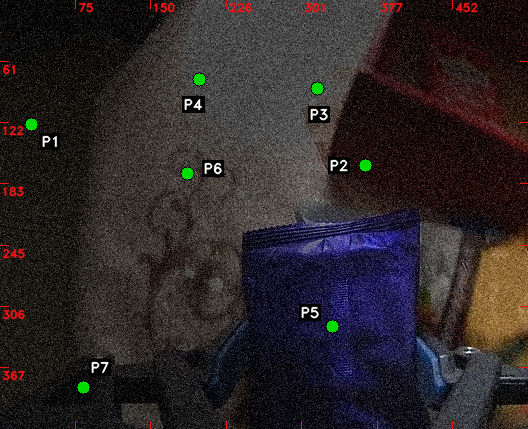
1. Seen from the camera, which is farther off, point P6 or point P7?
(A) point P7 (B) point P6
B
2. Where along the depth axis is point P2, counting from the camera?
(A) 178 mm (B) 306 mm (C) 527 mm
A
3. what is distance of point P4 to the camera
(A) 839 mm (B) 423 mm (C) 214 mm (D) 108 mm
C
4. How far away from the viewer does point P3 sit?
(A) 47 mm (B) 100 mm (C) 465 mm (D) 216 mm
D
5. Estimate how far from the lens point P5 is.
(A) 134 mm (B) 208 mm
A
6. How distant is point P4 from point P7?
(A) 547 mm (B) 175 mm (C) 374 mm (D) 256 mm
B
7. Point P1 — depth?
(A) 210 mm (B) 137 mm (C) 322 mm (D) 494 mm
D
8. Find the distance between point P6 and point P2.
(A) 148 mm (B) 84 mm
B
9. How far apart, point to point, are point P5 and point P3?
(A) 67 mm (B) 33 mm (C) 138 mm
C
